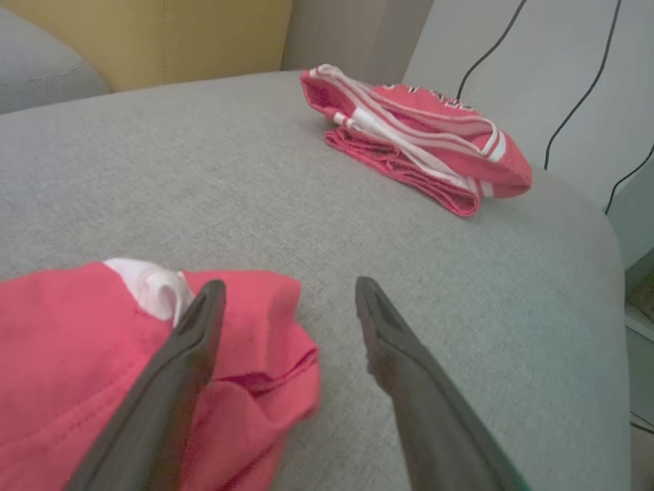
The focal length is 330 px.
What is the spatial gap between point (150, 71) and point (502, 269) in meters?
0.510

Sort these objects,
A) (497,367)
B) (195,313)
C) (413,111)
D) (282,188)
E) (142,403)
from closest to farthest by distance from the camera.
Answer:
1. (142,403)
2. (195,313)
3. (497,367)
4. (282,188)
5. (413,111)

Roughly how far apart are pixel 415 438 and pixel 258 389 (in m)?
0.050

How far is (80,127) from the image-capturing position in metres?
0.218

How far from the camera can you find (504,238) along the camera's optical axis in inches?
10.90

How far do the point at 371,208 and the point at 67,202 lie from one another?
0.185 meters

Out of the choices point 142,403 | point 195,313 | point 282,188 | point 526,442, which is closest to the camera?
point 142,403

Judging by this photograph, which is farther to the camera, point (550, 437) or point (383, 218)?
point (383, 218)

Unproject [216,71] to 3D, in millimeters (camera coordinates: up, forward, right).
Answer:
(279, 522, -176)

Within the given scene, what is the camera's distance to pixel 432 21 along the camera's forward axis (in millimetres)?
728

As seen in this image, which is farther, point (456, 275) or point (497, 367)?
point (456, 275)

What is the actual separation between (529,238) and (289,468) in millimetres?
269

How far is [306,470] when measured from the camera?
0.111 metres

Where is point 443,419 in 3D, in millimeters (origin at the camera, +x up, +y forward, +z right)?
(-32, 62, 21)

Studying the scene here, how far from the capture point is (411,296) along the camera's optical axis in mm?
191

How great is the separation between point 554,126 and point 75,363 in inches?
33.04

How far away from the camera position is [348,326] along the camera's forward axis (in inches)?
6.30

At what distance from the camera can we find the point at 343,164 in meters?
0.275

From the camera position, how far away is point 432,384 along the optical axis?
0.226 ft

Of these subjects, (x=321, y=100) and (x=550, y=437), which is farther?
(x=321, y=100)

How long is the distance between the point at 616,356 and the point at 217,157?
0.981 ft

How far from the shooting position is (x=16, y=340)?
0.263ft

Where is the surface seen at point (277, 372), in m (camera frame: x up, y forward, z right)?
(-0.041, 0.103, -0.016)
